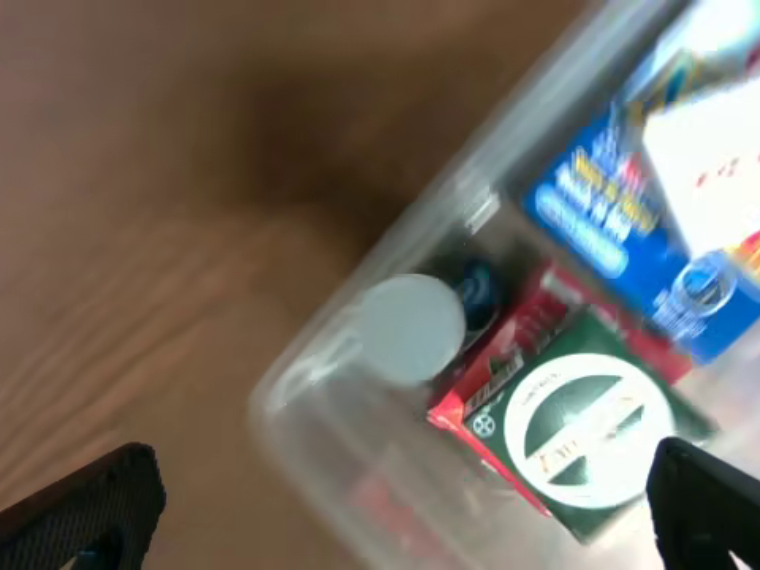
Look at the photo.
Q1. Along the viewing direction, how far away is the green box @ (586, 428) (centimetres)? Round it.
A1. 18 centimetres

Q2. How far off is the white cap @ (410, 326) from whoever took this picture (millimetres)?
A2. 145 millimetres

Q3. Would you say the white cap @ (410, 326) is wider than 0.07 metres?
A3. no

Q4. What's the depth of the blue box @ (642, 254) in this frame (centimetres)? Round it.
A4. 21 centimetres

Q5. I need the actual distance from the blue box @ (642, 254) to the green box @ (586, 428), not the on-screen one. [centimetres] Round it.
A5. 7 centimetres

